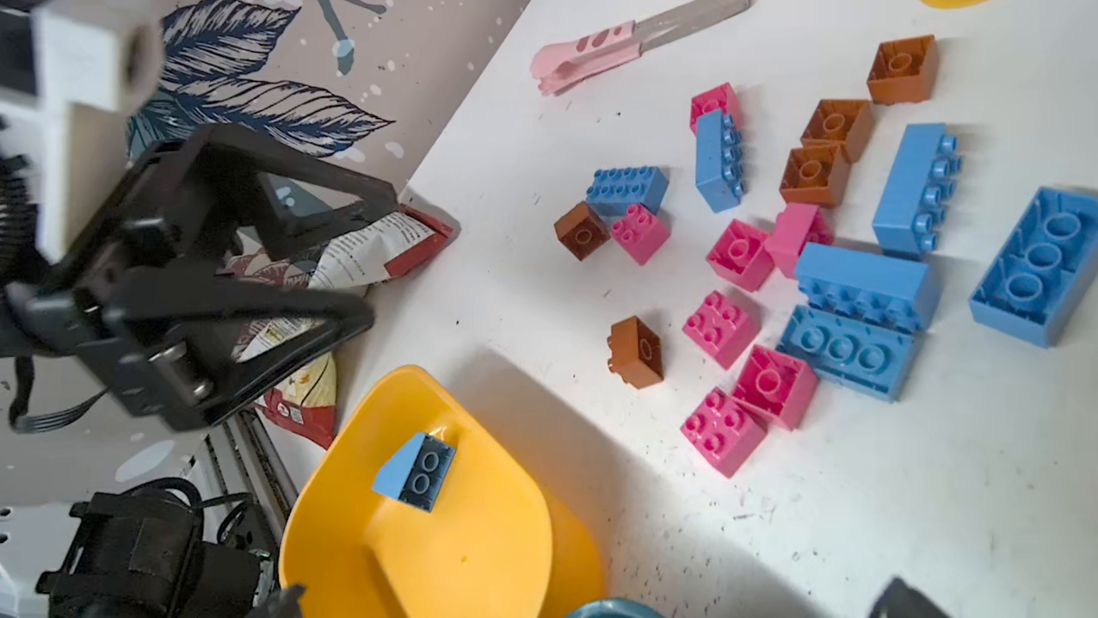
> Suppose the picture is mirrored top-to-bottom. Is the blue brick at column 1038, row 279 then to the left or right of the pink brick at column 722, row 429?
right
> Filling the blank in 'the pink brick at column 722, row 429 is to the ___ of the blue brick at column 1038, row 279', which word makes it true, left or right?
left
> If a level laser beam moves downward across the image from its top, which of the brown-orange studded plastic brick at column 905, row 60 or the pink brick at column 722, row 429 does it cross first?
the brown-orange studded plastic brick
